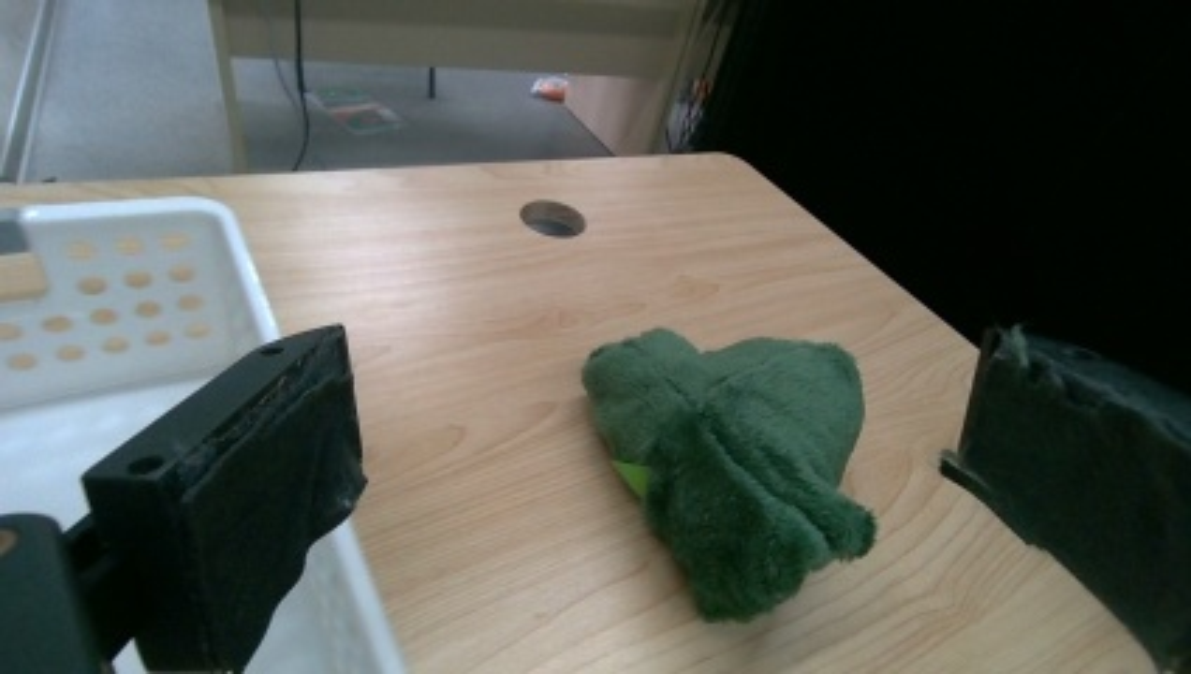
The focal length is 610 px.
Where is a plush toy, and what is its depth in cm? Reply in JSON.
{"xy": [728, 422], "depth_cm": 23.8}
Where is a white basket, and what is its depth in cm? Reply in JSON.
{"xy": [150, 315], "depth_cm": 25.4}
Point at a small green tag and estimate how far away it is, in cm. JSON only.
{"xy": [633, 473], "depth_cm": 27.1}
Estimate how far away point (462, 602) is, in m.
0.232
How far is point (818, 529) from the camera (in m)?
0.211
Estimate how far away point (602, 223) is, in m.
0.463
